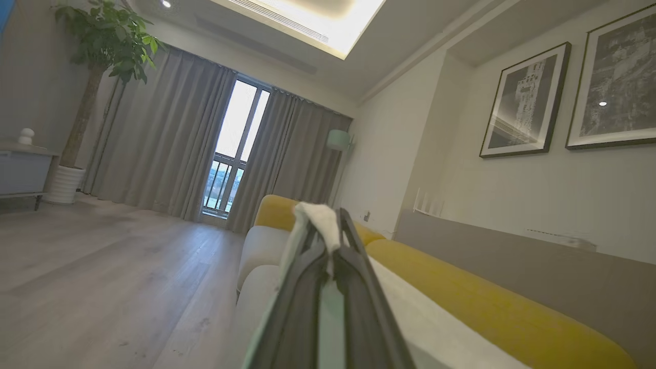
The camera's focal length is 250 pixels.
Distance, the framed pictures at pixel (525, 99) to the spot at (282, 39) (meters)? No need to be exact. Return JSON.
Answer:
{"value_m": 2.4}
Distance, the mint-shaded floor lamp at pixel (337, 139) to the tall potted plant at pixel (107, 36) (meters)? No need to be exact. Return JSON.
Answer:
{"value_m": 2.4}
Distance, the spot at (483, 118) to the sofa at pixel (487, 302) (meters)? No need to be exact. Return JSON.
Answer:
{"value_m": 1.4}
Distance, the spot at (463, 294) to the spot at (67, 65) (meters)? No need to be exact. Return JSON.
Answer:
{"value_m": 3.5}
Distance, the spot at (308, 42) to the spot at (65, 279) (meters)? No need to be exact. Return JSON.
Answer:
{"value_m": 2.7}
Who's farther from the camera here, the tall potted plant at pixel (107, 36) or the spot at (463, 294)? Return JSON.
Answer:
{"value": "tall potted plant at pixel (107, 36)"}
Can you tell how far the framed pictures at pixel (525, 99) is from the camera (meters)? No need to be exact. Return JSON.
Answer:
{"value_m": 1.4}
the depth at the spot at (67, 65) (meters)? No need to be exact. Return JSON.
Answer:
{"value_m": 2.2}
